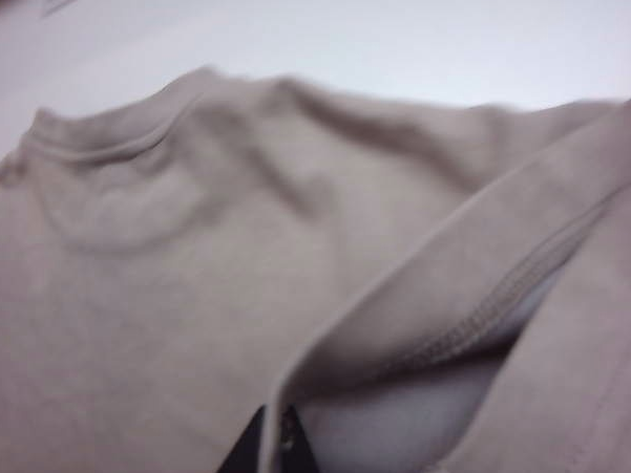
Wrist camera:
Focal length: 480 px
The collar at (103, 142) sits 0.299 m from the camera.
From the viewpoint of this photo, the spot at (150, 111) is 0.279 m away.
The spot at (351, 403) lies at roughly 0.160 m from the camera.
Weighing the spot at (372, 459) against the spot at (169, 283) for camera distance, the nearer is the spot at (372, 459).
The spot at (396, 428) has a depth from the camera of 0.154 m.
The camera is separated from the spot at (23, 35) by 0.434 m.
